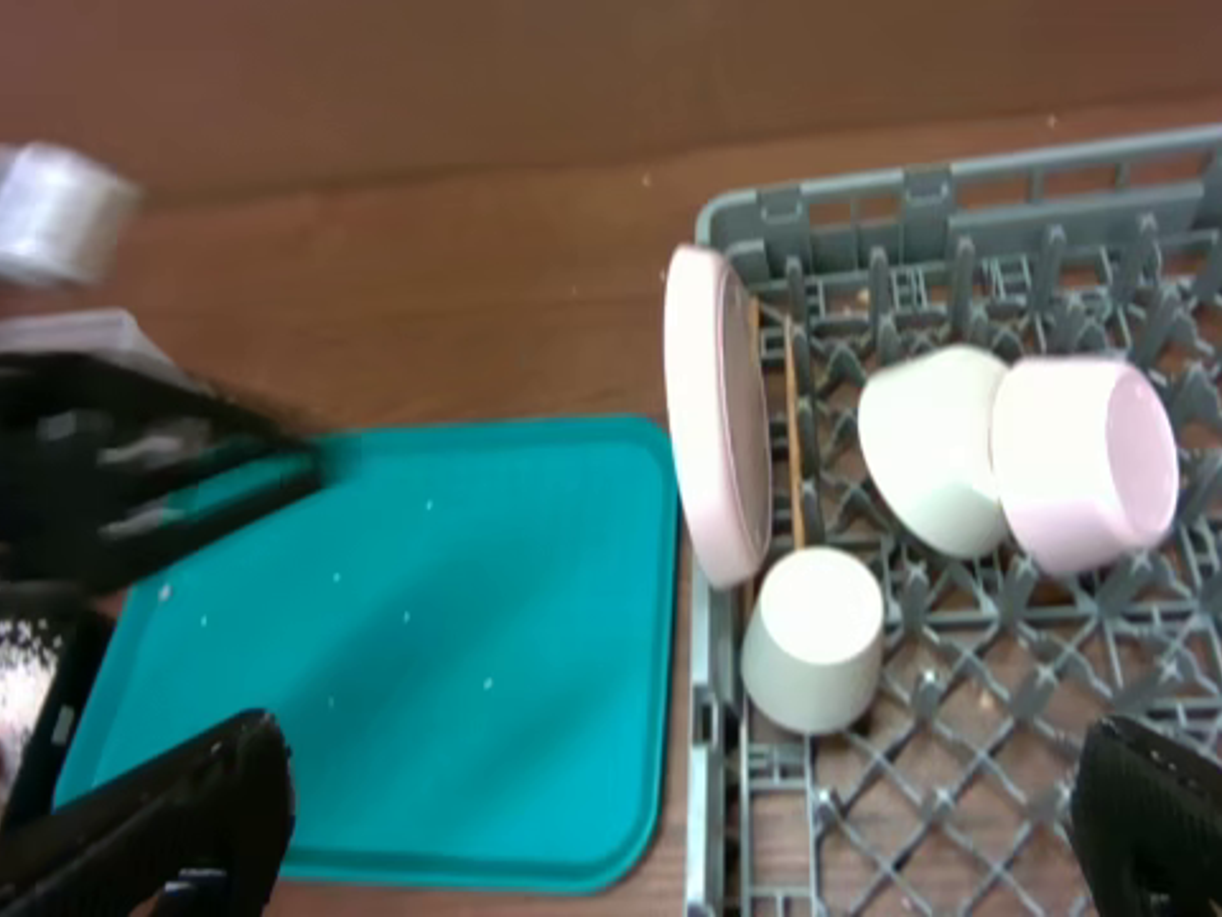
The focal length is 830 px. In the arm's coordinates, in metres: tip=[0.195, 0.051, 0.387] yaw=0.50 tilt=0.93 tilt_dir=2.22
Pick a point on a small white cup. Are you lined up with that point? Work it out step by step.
Small white cup: pixel (821, 602)
Where the gripper would land if it went straight down: (826, 864)
Gap right in the picture ≈ 0.011 m
Gap up in the picture ≈ 0.105 m
Picture right, in the arm's axes = (cos(yaw), sin(yaw)) = (cos(0.50), sin(0.50)) = (0.878, 0.479)
Picture up, in the arm's axes = (-sin(yaw), cos(yaw)) = (-0.479, 0.878)
Move = gap right × picture right + gap up × picture up = 0.011 × (0.878, 0.479) + 0.105 × (-0.479, 0.878) = (-0.041, 0.097) m
Target = tip + move = (0.195, 0.051) + (-0.041, 0.097) = (0.154, 0.148) m
Length of the move = √((-0.041)² + 0.097²) = 0.105 m
Lined up (within 0.02 m)? 0.105 ≥ 0.02, so no
